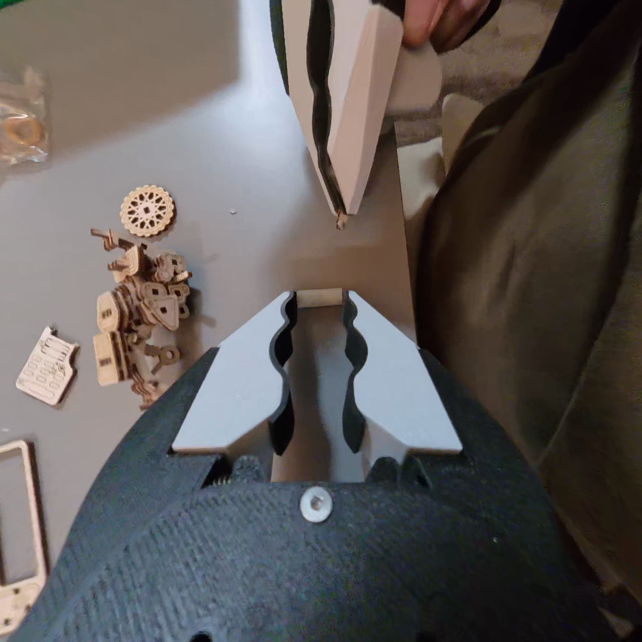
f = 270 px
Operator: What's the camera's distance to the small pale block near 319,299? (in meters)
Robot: 0.15 meters.
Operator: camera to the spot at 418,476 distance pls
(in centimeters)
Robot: 6 centimeters.
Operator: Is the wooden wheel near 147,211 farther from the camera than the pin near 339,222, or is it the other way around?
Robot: The wooden wheel.
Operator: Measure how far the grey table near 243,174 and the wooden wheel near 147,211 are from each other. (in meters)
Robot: 0.06 meters.
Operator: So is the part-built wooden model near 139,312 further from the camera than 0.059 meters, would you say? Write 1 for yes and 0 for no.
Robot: 1
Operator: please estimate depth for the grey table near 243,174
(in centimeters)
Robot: 17 centimeters.
